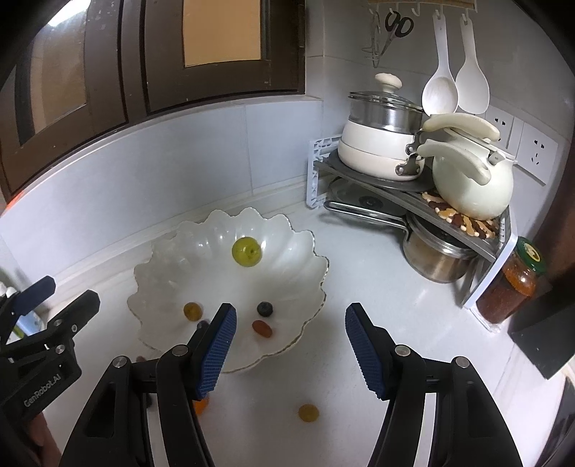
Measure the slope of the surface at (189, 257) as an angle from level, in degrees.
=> 45
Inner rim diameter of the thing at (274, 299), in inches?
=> 10
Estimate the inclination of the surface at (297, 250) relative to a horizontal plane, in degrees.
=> 54
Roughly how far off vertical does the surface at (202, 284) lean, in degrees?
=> 84
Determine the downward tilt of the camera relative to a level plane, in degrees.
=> 38
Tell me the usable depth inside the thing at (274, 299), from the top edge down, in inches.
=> 2
